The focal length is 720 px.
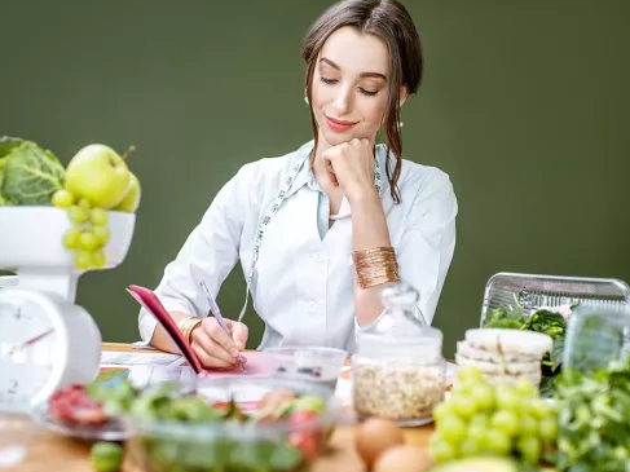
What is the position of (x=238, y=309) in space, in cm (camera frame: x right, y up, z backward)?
(-40, -39, -381)

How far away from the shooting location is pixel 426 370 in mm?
1107

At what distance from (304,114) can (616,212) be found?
1727 mm

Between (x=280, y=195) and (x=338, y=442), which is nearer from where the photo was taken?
(x=338, y=442)

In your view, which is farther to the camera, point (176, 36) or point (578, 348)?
point (176, 36)

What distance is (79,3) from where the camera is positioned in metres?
3.81

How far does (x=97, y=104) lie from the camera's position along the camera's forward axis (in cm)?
383

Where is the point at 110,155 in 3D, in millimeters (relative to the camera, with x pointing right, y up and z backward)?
(-326, 128, -1163)

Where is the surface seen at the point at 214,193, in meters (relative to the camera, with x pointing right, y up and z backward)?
(-0.53, 0.23, -3.81)

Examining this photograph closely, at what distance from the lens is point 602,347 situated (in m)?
1.00

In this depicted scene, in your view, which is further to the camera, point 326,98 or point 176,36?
point 176,36

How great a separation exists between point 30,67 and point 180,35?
801 millimetres

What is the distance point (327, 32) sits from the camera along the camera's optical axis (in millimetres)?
2008

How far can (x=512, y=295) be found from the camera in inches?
70.6

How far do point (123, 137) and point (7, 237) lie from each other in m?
2.80

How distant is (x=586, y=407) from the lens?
90 centimetres

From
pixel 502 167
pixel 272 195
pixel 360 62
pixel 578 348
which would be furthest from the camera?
pixel 502 167

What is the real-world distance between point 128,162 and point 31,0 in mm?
975

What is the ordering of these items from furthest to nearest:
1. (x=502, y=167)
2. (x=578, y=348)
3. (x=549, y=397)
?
1. (x=502, y=167)
2. (x=549, y=397)
3. (x=578, y=348)

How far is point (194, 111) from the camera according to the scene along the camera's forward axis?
383 cm

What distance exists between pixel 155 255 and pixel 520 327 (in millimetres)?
2680

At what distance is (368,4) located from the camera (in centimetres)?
203

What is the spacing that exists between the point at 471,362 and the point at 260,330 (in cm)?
269
